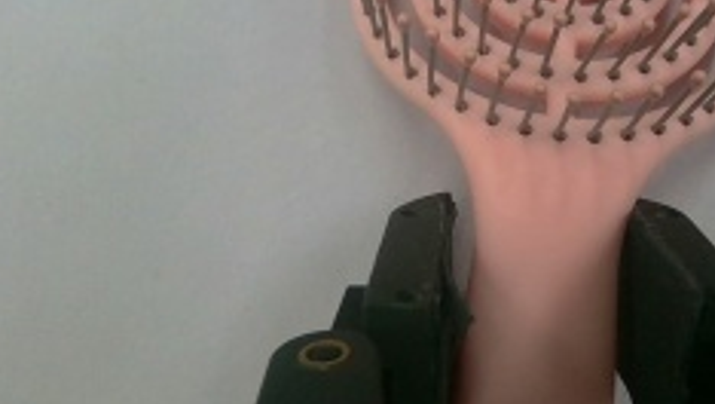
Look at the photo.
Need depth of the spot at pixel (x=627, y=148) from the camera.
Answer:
8.1 cm.
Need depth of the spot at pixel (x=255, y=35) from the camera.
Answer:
12.4 cm.
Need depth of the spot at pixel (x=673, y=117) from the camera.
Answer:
8.3 cm.
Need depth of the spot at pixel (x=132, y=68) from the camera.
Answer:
12.7 cm.
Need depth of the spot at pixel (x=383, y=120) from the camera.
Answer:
11.7 cm.
